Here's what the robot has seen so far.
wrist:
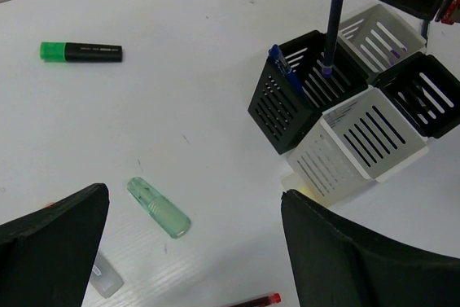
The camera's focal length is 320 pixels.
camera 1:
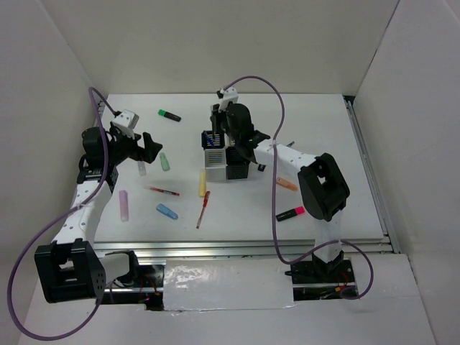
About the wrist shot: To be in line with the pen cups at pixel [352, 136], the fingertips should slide one hundred eighty-two millimetres to the right.
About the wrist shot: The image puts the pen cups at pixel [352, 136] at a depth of three hundred eighty-five millimetres.
